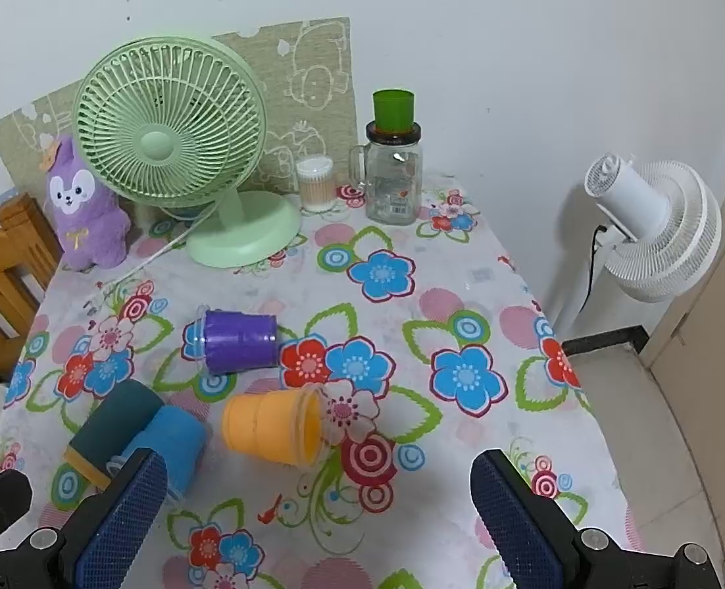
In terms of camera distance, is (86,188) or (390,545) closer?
(390,545)

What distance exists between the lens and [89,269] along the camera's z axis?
1.837ft

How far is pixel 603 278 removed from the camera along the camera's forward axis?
3.477ft

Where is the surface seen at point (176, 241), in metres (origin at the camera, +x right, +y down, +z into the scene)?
(-0.275, -0.086, 0.559)

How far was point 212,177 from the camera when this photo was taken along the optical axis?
1.329 ft

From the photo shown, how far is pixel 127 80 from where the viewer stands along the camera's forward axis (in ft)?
0.986

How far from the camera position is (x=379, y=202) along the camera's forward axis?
55.8 cm

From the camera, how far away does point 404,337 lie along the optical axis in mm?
439

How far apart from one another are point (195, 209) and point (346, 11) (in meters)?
0.407

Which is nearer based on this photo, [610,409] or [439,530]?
[439,530]

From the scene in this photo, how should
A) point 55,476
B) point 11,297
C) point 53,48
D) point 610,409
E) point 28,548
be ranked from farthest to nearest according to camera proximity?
1. point 610,409
2. point 11,297
3. point 53,48
4. point 55,476
5. point 28,548

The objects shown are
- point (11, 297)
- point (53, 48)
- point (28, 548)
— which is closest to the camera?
point (28, 548)

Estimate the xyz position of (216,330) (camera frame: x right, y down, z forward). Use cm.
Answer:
(-14.0, 3.3, 36.9)

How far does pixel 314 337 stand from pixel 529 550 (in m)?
0.381

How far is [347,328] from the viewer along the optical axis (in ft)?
1.476

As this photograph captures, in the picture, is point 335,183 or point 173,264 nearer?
point 173,264

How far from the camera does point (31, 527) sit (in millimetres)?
266

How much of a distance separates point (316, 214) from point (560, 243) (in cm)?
60.3

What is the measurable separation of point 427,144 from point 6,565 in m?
0.716

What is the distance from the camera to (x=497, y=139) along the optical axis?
0.672 m

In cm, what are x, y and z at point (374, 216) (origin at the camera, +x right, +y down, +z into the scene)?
(1.8, -11.4, 58.6)

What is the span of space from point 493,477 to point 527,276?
919 mm

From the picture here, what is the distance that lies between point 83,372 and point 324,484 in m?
0.338
